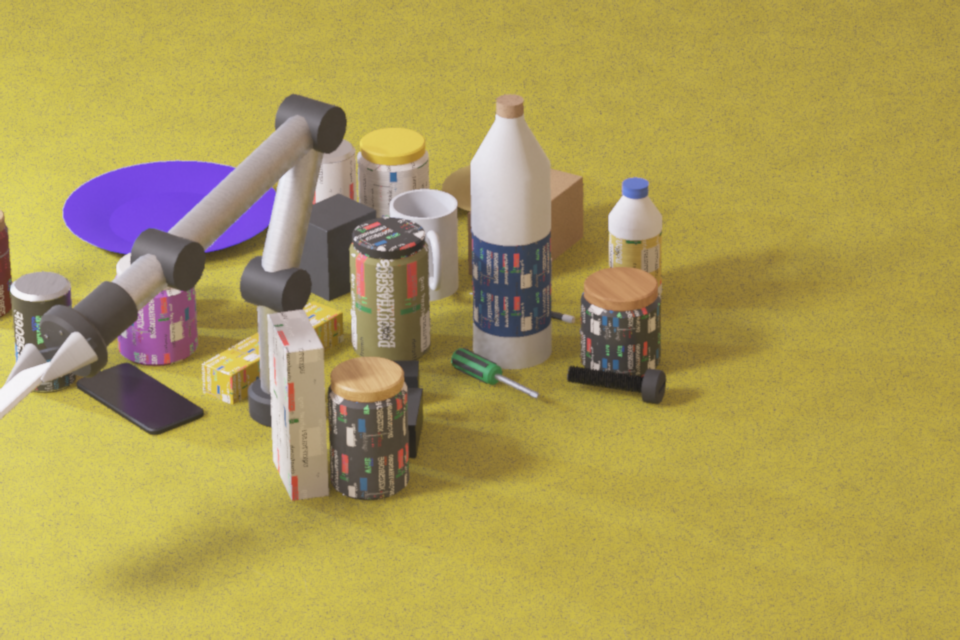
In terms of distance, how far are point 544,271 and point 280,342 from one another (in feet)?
1.316

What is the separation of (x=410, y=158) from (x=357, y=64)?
0.510m

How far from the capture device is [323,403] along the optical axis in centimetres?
432.2

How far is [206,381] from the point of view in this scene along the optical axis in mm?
4567

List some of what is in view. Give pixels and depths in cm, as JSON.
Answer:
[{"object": "box", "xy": [298, 404], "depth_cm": 431.5}]

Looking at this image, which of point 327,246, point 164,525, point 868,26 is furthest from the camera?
point 868,26

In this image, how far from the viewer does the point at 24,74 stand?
534.5 centimetres

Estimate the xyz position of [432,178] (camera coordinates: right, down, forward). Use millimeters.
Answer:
(-58, -173, 5055)

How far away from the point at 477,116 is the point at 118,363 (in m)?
0.762

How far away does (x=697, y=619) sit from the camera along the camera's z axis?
4147mm

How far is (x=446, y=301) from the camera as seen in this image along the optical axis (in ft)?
15.637

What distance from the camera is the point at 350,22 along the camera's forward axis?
547.9 cm

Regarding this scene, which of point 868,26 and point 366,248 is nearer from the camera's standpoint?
point 366,248

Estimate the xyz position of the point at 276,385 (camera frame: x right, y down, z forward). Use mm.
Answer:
(-215, 69, 4363)

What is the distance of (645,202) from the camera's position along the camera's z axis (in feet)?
15.457

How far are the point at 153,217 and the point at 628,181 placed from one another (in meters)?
0.614

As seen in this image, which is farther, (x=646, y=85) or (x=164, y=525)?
(x=646, y=85)

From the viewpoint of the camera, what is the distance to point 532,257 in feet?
14.963
